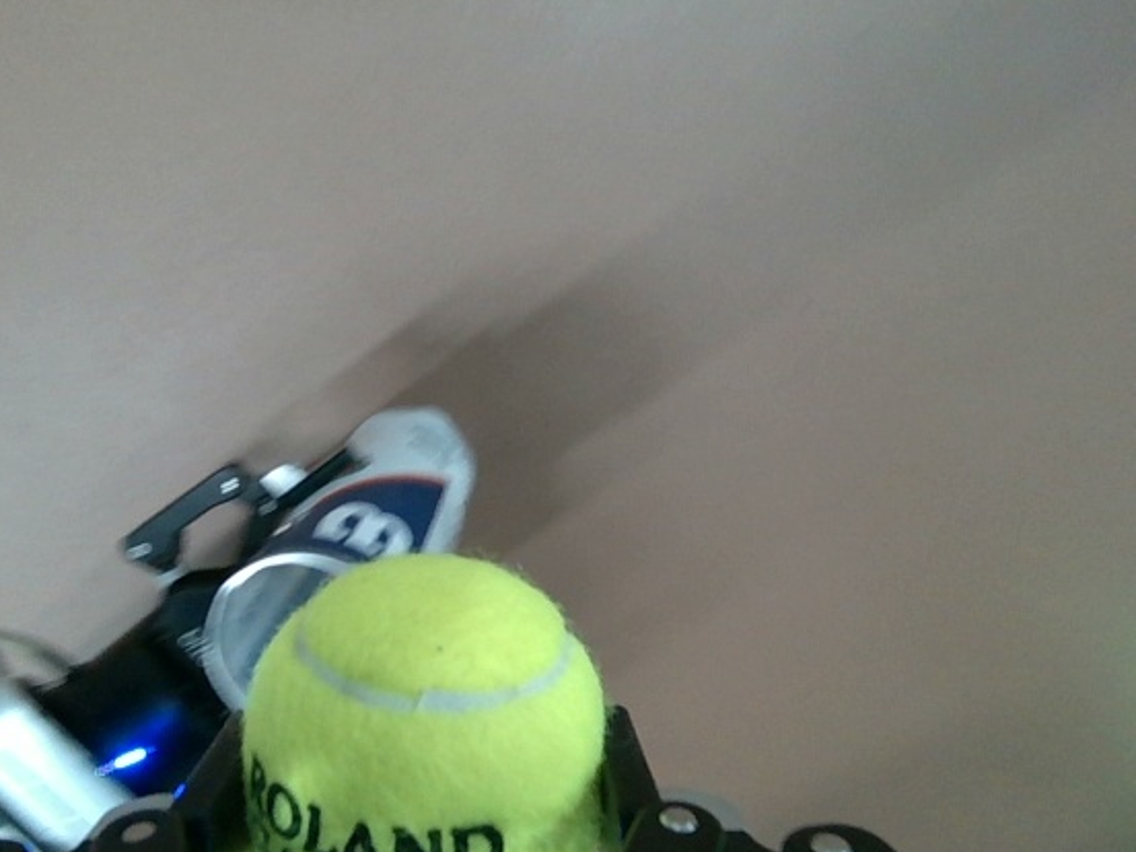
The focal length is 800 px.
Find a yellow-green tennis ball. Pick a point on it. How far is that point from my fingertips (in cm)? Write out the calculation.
Where the fingertips would meet: pixel (430, 739), depth: about 16.4 cm
Yellow-green tennis ball: pixel (424, 719), depth: about 12.3 cm
Ahead = object depth - fingertip depth = 12.3 - 16.4 = -4.1 cm
Right of the fingertips: about 0.2 cm
Down from the fingertips: about -1.8 cm
Distance = sqrt(ahead^2 + right^2 + down^2) = sqrt((-4.1)^2 + 0.2^2 + (-1.8)^2) = 4.5 cm
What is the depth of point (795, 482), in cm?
46.3
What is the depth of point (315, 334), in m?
0.443
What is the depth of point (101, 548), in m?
0.504
